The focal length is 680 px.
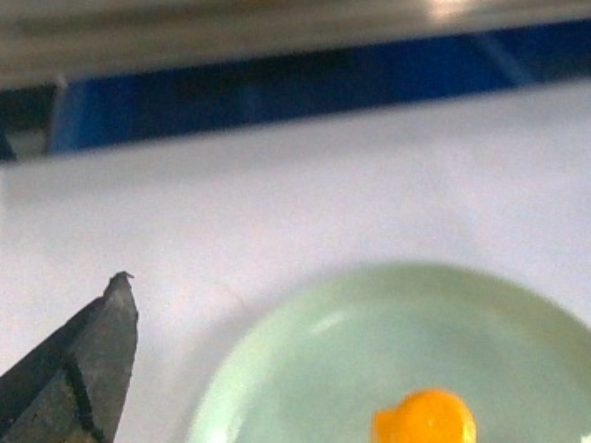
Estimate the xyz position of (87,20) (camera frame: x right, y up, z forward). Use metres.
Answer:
(-0.091, 0.089, 0.296)

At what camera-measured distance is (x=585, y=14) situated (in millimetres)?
331

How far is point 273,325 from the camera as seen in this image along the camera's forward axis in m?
0.277

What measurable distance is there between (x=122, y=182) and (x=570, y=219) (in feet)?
0.754

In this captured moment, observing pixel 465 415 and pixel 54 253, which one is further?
pixel 54 253

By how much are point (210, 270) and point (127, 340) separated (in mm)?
208

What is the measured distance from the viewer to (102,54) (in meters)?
0.298

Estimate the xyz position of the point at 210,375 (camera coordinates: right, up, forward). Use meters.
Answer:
(-0.034, -0.062, 0.281)

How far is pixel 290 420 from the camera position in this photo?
0.863ft

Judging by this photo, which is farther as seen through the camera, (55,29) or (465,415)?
(55,29)

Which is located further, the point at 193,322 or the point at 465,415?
the point at 193,322

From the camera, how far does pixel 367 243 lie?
322mm

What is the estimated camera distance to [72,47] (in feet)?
0.981

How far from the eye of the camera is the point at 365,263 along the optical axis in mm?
315

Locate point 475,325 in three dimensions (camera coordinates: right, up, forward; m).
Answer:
(0.078, -0.045, 0.290)

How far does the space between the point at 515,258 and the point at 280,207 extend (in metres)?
0.117

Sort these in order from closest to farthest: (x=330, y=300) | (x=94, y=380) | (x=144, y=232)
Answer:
(x=94, y=380)
(x=330, y=300)
(x=144, y=232)

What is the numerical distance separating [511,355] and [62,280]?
0.656ft

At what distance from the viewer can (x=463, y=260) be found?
12.45 inches

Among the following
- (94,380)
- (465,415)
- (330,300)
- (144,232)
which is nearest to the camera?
(94,380)

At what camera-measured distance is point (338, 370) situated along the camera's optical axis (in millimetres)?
276

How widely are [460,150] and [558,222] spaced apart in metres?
0.067

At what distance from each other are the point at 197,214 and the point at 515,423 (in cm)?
17.4
